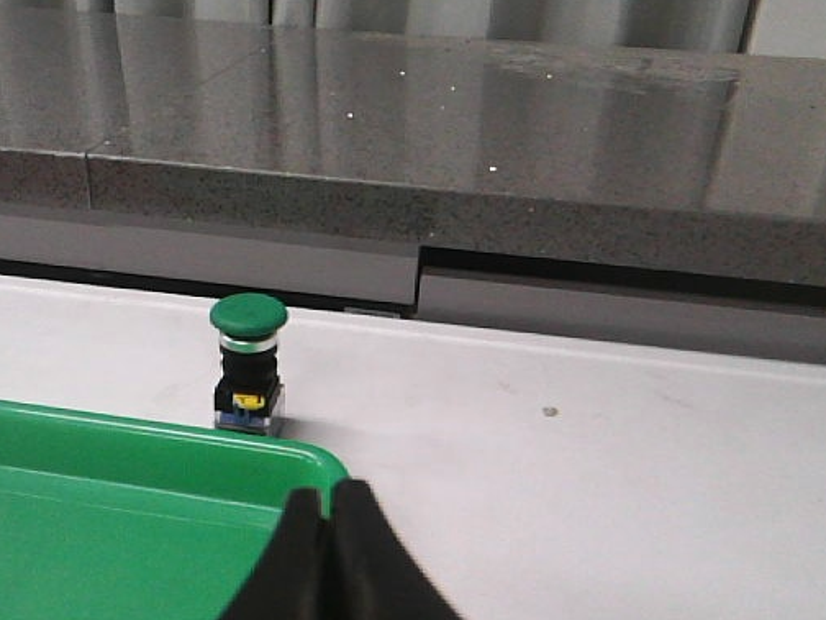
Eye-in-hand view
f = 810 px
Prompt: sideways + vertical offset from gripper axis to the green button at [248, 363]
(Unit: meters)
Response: The in-plane displacement from the gripper axis to the green button at [248, 363] amounts to 0.040 meters to the left and 0.084 meters down.

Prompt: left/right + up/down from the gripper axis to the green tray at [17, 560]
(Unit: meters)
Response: To line the gripper up with the green tray at [17, 560] in its own frame, it should move 0.134 meters to the left and 0.144 meters down.

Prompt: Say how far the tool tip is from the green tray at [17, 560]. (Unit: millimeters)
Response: The distance from the fingertips to the green tray at [17, 560] is 274 millimeters.

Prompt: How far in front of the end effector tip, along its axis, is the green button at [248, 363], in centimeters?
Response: To be level with the green button at [248, 363], the gripper must still advance 26.4 centimeters.

